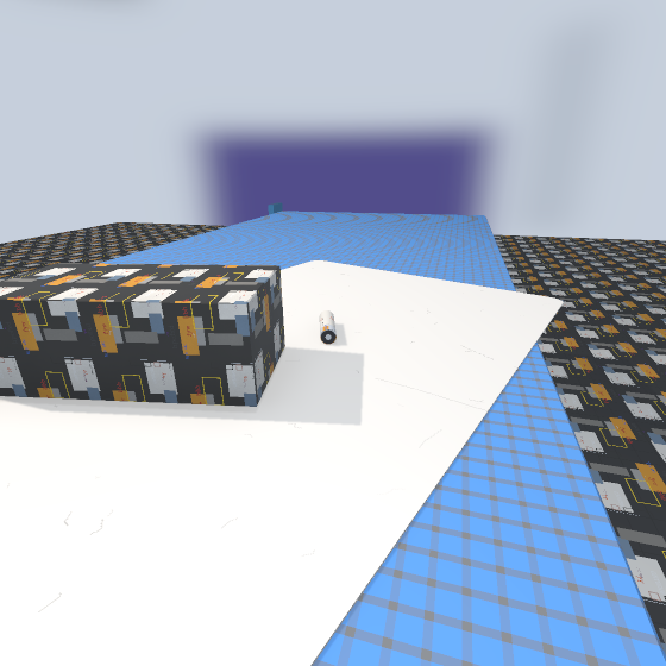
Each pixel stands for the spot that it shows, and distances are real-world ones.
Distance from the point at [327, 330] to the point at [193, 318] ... 13 centimetres
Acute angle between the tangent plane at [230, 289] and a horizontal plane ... 0°
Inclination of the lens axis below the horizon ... 23°
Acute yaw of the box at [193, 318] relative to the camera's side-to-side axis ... 5°
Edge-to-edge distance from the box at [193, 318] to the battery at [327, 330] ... 3 centimetres
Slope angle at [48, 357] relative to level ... 90°
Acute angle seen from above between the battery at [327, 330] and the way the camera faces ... 2°
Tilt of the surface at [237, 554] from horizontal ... 0°
